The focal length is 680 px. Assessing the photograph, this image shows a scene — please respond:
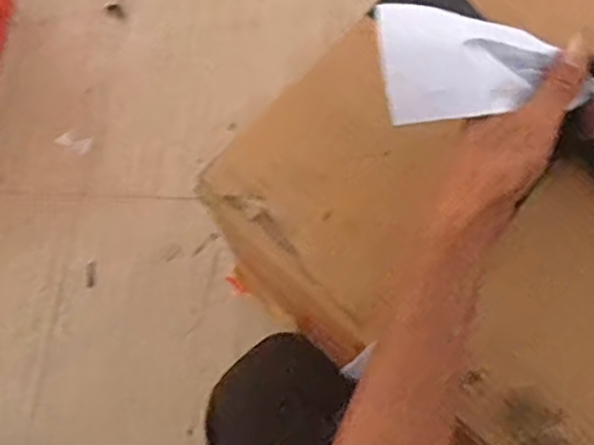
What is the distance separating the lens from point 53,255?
86.5 cm

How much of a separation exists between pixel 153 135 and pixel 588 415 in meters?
0.634

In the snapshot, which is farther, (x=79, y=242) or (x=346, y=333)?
(x=79, y=242)

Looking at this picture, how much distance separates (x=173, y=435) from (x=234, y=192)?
0.414 metres

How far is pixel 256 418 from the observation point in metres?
0.551

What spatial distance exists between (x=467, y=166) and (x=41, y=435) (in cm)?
62.4

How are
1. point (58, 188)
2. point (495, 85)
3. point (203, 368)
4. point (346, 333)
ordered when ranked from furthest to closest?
point (58, 188), point (203, 368), point (346, 333), point (495, 85)

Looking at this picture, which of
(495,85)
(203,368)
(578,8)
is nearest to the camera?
(495,85)

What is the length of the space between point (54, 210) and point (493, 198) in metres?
0.646

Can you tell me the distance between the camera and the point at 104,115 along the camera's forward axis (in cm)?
90.9

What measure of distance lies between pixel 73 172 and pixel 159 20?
239mm

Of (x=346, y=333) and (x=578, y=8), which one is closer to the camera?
(x=346, y=333)

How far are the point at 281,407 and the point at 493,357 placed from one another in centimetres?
18.4

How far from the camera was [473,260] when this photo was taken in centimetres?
38.7

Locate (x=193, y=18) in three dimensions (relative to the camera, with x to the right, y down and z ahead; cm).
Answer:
(-14.3, -28.5, 93.2)

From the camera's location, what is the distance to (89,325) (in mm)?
838

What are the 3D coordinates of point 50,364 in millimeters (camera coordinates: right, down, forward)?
(-280, 160, 832)

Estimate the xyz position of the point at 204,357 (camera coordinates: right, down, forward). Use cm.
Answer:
(-10.3, 15.0, 80.7)

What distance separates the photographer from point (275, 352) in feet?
1.845

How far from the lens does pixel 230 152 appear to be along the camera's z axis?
482mm

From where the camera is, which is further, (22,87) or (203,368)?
(22,87)

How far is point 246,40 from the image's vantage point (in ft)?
2.991

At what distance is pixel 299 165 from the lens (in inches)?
18.79
